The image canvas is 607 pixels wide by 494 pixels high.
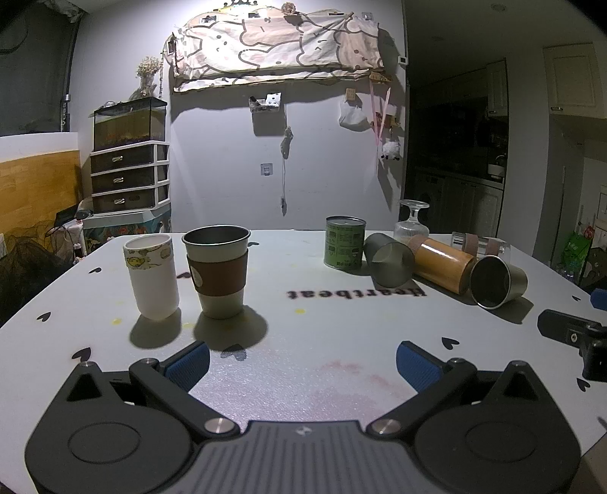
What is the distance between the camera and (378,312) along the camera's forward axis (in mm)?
363

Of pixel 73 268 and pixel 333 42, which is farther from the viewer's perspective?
pixel 333 42

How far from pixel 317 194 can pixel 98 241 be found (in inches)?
38.73

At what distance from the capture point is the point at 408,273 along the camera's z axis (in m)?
0.421

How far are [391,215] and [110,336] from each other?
1.286m

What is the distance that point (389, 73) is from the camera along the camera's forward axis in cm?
101.5

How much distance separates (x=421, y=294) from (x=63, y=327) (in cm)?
53.3

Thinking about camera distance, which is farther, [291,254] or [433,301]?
[291,254]

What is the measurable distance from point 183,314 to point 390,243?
31.7 cm

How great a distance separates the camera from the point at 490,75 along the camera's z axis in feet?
4.747

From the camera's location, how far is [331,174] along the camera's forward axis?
1220 millimetres

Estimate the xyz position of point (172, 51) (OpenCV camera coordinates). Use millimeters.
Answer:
(-589, -1014, 865)

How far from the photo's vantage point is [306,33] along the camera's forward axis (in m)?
0.902

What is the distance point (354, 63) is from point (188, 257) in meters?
1.181

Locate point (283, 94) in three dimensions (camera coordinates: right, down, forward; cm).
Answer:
(-8.6, -79.3, 104.1)

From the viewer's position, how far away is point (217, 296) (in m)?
0.318

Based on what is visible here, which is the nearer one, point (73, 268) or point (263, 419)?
point (263, 419)

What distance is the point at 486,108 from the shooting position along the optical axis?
170.0 cm

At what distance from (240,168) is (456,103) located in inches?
94.30

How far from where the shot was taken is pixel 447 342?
300 mm

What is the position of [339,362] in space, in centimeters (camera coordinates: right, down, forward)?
(3.7, 8.6, 27.7)

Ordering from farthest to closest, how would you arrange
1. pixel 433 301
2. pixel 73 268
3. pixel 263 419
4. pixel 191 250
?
pixel 73 268, pixel 433 301, pixel 191 250, pixel 263 419

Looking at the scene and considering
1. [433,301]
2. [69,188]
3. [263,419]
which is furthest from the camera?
[69,188]
